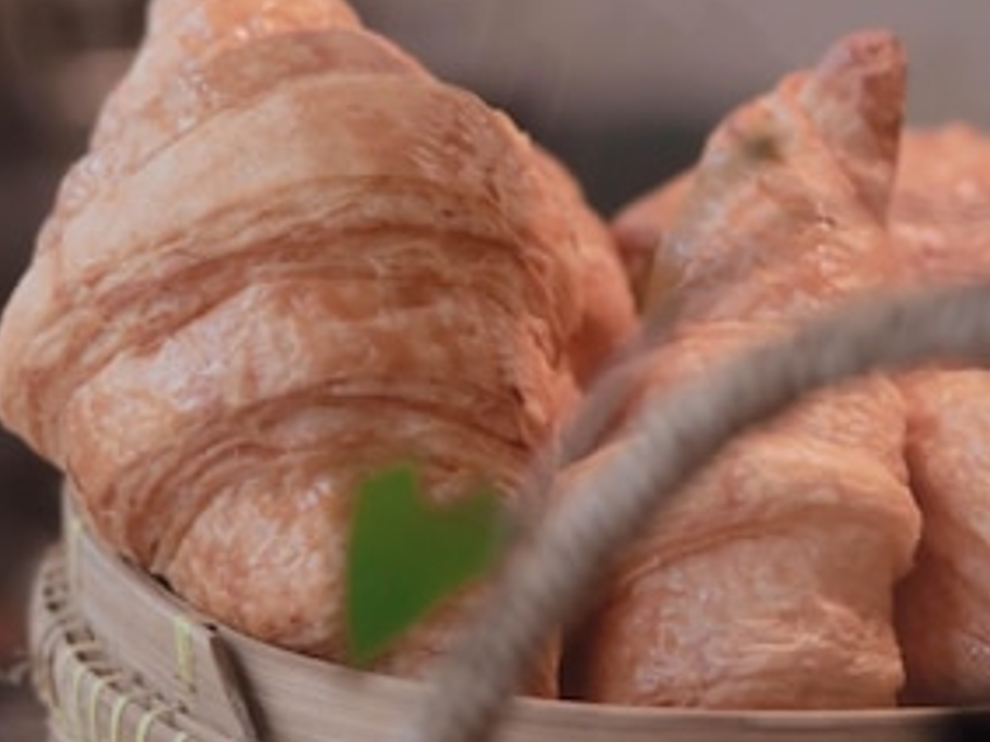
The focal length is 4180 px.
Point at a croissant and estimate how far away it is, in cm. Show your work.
Position in the image: (295, 299)
Endpoints: (190, 600), (379, 40)
Size in pixels = √((379 - 190)² + (600 - 40)²) = 591 px
Real size ≈ 10.3 cm
Depth = focal length × real size / size in pixels = 4180 × 10.3 / 591 = 72.8 cm
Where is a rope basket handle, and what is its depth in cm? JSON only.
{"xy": [641, 488], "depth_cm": 54.6}
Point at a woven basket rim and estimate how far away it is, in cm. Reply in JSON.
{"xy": [344, 719], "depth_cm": 68.2}
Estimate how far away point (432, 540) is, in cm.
55.9
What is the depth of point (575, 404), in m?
0.748
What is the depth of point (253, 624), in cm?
71.0
